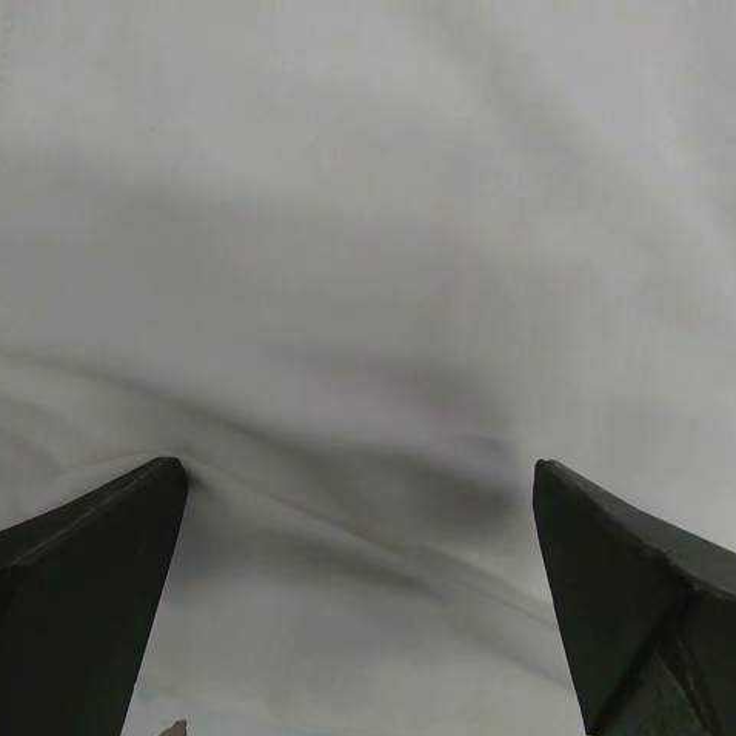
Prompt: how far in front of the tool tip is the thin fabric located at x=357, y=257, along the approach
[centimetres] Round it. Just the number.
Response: 4

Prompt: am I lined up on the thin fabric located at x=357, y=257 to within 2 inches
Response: yes

